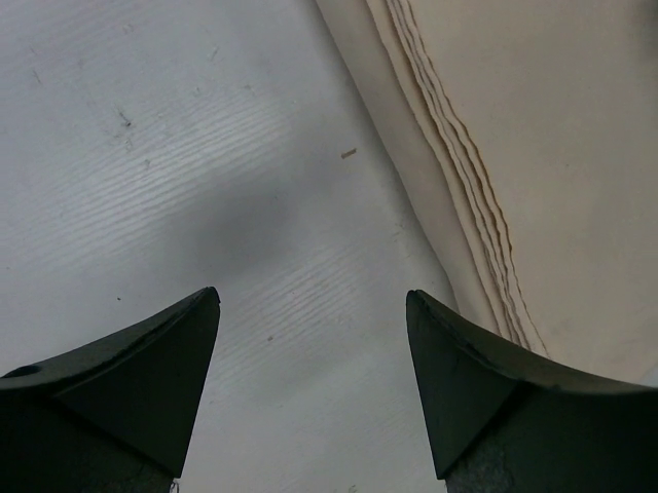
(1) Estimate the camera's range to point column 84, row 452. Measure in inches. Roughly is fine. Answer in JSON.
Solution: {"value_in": 3}
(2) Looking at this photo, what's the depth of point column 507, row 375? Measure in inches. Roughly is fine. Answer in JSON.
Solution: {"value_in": 3}
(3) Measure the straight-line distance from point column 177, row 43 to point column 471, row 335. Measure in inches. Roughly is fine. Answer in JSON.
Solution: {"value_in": 8}
